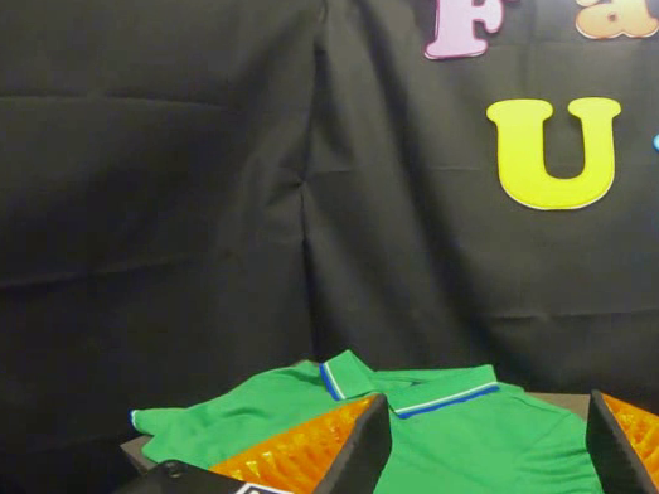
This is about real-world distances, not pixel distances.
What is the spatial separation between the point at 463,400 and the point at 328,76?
35.18 inches

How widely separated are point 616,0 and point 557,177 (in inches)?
24.01

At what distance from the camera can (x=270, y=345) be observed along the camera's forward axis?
92.4 centimetres

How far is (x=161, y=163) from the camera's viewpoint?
0.69 m

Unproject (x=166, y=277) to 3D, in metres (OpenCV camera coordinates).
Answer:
(-0.324, 0.066, 0.732)

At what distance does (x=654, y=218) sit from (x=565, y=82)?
1.427 feet

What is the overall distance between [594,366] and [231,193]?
35.98 inches

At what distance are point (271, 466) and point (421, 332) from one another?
87.9 cm

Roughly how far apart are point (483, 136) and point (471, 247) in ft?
0.98

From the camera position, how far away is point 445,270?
35.78 inches

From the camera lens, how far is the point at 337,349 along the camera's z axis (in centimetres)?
99.7

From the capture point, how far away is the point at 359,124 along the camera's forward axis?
92.3 centimetres

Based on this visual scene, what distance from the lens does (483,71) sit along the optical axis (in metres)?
0.84

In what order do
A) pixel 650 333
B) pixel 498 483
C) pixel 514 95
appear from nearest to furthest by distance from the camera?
1. pixel 498 483
2. pixel 650 333
3. pixel 514 95

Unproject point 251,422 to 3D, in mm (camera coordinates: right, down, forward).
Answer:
(-96, 193, 367)

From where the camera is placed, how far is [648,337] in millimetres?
673

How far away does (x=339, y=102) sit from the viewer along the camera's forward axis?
0.93 meters

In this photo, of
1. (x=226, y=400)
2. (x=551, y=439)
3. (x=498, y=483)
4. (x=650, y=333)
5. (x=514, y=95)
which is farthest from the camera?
(x=514, y=95)

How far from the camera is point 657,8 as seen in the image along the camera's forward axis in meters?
0.61

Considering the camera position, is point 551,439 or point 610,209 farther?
point 610,209

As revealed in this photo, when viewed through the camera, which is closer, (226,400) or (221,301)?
(226,400)

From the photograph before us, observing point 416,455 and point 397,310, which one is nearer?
point 416,455

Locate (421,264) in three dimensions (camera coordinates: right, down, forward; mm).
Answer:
(210, 45, 916)
